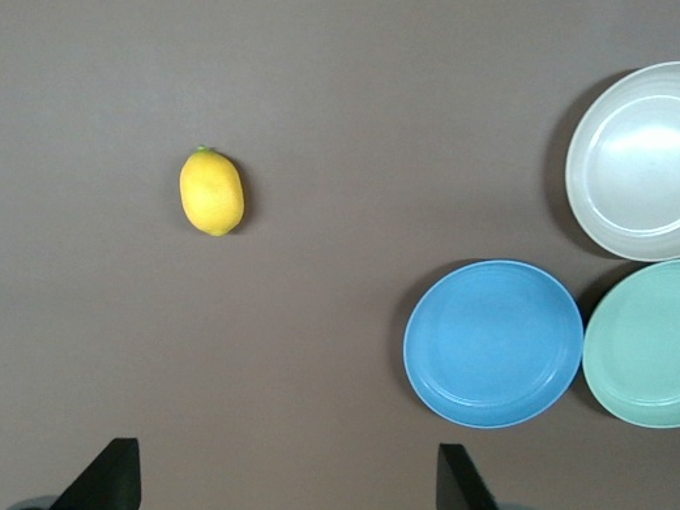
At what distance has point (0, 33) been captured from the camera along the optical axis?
0.520 m

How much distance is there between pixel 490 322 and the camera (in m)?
0.570

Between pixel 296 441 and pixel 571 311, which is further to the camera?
pixel 296 441

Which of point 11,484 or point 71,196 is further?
point 11,484

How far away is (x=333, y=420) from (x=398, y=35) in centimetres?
43.6

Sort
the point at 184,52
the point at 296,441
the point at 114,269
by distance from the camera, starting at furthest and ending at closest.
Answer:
1. the point at 296,441
2. the point at 114,269
3. the point at 184,52

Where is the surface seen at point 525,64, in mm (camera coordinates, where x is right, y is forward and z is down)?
(189, 530, -194)

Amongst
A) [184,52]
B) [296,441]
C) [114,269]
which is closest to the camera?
[184,52]

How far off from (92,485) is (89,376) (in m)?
0.545

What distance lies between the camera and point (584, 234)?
56.3cm

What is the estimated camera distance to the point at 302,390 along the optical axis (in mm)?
598

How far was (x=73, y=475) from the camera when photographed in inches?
24.42

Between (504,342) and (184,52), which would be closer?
(184,52)

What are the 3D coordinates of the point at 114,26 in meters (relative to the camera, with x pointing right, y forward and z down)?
(-0.233, 0.520, -0.236)

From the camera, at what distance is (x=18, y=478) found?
621 mm

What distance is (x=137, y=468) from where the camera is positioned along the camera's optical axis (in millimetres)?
144

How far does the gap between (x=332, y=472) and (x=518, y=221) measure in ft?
1.229

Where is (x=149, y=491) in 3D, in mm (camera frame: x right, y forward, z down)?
(-245, 624, 303)

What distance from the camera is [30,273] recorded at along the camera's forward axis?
0.570 metres

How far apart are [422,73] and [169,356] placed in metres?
0.426

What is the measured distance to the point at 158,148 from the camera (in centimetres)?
54.4

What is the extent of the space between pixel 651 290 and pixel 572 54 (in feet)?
0.870

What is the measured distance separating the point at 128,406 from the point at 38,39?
1.385ft
